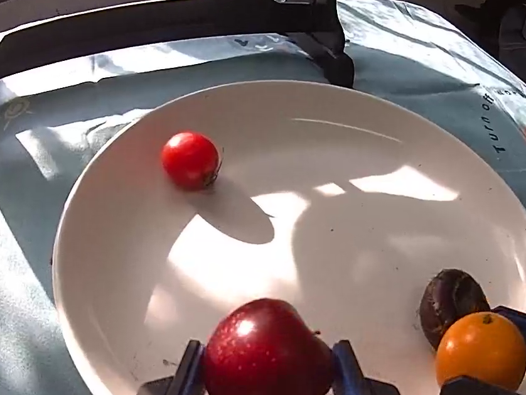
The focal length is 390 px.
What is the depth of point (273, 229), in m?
0.205
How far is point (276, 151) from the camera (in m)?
0.239
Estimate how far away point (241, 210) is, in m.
0.210
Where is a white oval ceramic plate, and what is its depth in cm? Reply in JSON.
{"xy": [341, 199], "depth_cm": 22.4}
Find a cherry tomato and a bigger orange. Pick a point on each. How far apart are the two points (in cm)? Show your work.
Cherry tomato: pixel (191, 159), depth: about 19.8 cm
Bigger orange: pixel (484, 346), depth: about 11.9 cm
Gap in the image plane: about 14.3 cm
Depth gap = 19.8 - 11.9 = 7.9 cm
Distance = sqrt(gap in the image plane^2 + depth gap^2) = sqrt(14.3^2 + 7.9^2) = 16.3 cm
